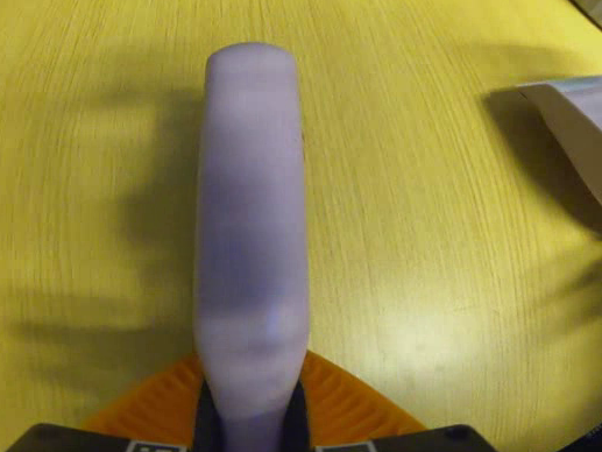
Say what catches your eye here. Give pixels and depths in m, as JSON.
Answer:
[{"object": "yellow desktop", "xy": [27, 141], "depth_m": 0.181}, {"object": "small pale lilac broom", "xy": [250, 223], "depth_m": 0.109}]

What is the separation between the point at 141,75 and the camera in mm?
203

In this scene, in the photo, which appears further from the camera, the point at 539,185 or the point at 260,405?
the point at 539,185

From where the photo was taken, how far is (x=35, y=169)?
0.588 feet

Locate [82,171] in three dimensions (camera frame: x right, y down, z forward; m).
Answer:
(-0.124, -0.033, 0.184)

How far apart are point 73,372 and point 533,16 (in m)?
0.517

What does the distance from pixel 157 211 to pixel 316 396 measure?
13.2 centimetres

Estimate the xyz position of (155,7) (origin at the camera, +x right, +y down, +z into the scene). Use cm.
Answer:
(-10.5, -18.4, 21.8)

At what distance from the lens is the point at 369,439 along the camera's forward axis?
8.8 centimetres

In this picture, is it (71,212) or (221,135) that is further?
(71,212)

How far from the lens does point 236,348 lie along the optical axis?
0.336 feet

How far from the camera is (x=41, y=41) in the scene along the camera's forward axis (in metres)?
0.198

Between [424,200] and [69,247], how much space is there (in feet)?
0.666

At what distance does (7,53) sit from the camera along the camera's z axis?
7.52 inches

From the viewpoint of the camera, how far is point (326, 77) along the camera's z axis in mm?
221

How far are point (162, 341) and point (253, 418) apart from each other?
88mm

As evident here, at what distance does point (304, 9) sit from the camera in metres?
0.233

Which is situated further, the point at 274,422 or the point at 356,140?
the point at 356,140
